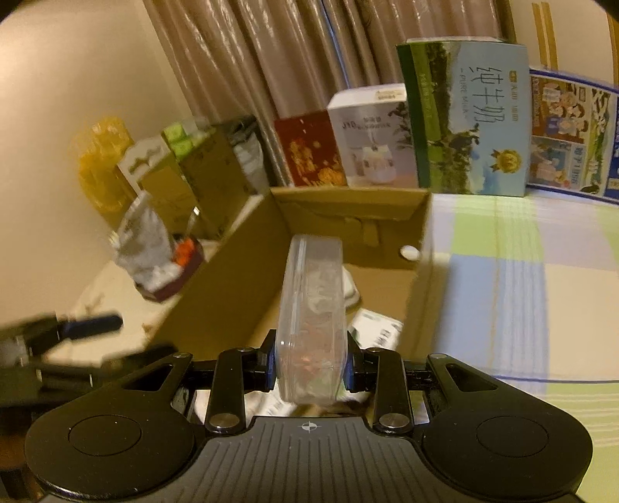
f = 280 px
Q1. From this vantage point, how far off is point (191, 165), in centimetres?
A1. 102.0

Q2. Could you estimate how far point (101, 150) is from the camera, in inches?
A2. 41.3

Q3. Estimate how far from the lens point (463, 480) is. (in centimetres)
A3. 3.6

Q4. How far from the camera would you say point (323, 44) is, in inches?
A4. 41.3

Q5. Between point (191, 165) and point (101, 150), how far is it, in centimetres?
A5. 56.6

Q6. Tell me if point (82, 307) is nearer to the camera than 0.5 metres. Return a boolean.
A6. false

